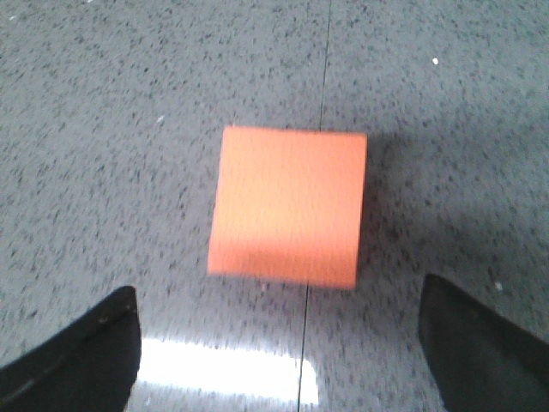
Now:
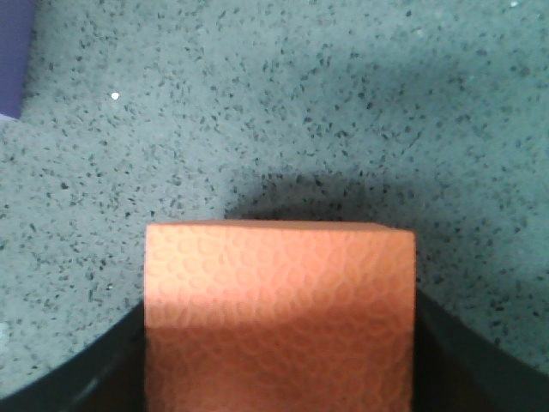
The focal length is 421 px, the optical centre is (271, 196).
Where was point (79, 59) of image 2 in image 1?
out of view
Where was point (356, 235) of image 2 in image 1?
moved
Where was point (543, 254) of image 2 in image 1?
[70, 145]
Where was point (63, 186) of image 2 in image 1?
out of view
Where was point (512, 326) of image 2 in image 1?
[47, 184]
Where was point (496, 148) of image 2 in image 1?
[58, 86]
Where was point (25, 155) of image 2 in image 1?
out of view
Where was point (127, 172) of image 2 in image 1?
out of view
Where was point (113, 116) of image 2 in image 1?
out of view
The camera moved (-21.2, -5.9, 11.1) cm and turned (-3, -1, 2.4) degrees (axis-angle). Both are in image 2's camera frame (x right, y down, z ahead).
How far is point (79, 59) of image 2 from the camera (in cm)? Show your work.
In image 1: out of view, so can't triangulate
Depth by eye ≈ 18.3 cm
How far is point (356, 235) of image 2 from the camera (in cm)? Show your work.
In image 1: it moved, so can't triangulate
Depth by eye ≈ 9.0 cm
